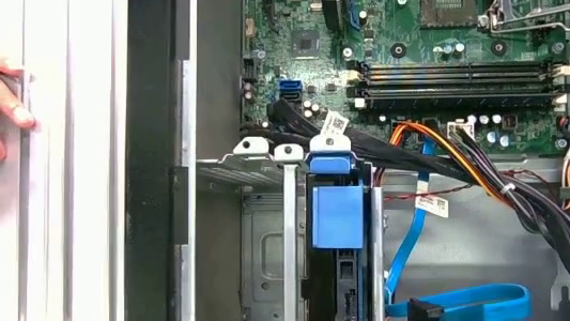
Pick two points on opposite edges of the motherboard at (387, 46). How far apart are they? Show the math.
Actual size ≈ 24.5 cm
Edge pixels: (244, 46), (566, 46)
Size in pixels = 566 - 244 = 322 px
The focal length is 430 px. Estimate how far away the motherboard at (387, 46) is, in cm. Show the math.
Depth = focal length × actual size / size in pixels = 430 × 24.5 / 322 = 32.7 cm
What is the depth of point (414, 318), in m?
0.159
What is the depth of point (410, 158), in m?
0.261
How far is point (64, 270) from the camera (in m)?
0.353
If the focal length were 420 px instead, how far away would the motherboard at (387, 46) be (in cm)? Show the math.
Depth = focal length × actual size / size in pixels = 420 × 24.5 / 322 = 32.0 cm
